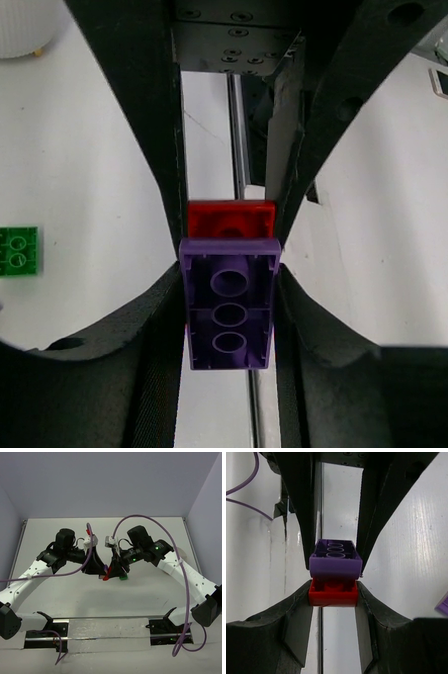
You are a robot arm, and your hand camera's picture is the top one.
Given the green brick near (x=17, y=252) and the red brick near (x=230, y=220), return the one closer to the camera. red brick
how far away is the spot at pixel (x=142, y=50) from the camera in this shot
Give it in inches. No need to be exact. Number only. 4
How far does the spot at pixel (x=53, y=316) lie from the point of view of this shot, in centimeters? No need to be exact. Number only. 37
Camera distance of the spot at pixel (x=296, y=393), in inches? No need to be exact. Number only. 3
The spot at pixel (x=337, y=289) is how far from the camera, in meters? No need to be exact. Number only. 0.50
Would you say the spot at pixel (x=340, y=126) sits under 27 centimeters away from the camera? Yes
